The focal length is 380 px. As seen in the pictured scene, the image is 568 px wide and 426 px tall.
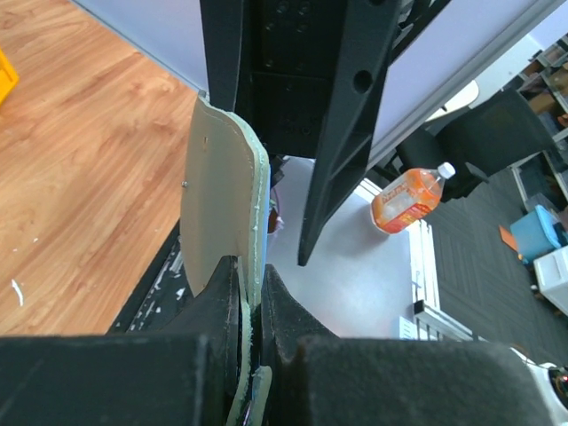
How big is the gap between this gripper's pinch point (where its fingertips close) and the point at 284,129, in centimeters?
9.7

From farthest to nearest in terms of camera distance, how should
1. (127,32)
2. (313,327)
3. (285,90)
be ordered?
1. (127,32)
2. (285,90)
3. (313,327)

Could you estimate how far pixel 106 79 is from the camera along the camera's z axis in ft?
2.23

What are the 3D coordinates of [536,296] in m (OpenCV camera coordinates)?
(2.065, 0.691, 3.283)

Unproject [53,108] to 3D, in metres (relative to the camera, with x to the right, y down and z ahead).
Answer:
(-0.364, -0.165, 0.576)

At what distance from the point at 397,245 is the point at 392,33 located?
0.83 m

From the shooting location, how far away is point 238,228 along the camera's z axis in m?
0.13

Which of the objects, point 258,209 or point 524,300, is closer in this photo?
point 258,209

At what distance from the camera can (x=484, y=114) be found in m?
2.48

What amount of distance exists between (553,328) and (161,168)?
3.54 meters

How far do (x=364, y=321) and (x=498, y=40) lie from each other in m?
0.56

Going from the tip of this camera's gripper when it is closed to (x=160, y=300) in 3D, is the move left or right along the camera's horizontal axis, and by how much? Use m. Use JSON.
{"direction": "left", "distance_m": 0.158}

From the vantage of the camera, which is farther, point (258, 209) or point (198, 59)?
point (198, 59)

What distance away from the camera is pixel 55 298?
0.43 meters

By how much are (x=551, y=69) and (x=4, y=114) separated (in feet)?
19.41

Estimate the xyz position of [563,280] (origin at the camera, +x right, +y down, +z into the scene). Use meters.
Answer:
(2.120, 0.513, 3.063)

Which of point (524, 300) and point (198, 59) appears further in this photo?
point (524, 300)

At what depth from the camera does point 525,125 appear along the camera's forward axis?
2286mm

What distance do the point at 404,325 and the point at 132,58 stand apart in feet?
2.52

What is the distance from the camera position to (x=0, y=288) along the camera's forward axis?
404mm

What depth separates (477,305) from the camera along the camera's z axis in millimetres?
2654

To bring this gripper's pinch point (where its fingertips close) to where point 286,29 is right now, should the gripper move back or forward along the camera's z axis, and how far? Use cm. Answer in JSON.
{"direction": "forward", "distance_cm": 3.1}

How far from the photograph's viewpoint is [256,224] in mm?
117

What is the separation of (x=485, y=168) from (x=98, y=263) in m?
2.32

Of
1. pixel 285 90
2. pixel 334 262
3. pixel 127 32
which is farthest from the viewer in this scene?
pixel 127 32

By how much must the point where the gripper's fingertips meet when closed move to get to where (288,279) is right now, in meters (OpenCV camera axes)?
(0.019, 0.096, 0.529)

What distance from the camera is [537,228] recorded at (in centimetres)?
358.4
